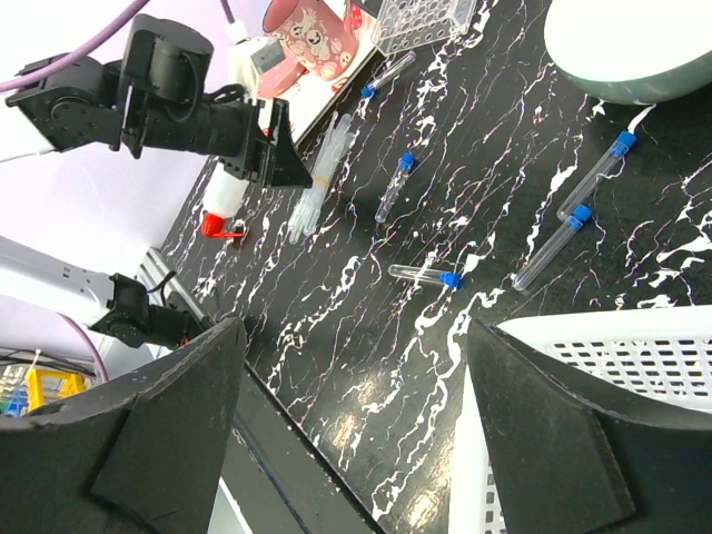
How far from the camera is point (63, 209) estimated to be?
813 millimetres

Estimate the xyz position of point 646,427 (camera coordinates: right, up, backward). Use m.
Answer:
(0.038, -0.021, -0.057)

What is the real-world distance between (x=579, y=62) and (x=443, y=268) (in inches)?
8.28

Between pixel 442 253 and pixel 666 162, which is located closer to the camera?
pixel 666 162

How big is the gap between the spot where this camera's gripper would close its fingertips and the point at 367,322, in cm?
33.7

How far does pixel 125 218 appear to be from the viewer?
882 millimetres

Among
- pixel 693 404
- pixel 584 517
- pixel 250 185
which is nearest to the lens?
pixel 584 517

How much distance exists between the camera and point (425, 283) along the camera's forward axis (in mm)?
451

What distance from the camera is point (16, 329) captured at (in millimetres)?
852

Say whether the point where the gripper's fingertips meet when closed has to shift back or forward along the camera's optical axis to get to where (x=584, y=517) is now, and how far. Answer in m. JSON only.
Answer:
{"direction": "back", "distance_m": 0.075}

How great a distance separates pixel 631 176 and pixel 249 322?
0.493 meters

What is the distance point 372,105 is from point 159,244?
598mm

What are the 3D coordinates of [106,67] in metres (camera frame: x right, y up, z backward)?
(-0.234, 0.188, -0.397)

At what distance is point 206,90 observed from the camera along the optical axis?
878 millimetres

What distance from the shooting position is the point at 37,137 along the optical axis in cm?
38.6

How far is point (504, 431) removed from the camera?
111 millimetres

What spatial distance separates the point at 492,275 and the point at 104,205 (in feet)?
2.564

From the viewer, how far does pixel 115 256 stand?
90.6 cm

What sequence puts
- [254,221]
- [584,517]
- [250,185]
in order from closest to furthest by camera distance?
[584,517], [254,221], [250,185]

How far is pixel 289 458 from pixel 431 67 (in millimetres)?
504

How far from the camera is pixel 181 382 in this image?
9.6 cm

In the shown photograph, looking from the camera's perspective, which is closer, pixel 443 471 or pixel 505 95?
pixel 443 471

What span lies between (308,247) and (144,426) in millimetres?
518

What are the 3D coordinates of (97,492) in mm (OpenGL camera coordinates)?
(-40, -33, -65)

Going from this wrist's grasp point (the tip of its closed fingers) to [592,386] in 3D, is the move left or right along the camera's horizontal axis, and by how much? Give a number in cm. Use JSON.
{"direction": "right", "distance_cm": 4.9}

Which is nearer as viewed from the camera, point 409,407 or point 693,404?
point 693,404

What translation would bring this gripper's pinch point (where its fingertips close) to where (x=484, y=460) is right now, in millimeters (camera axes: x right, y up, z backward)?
(76, -93, -110)
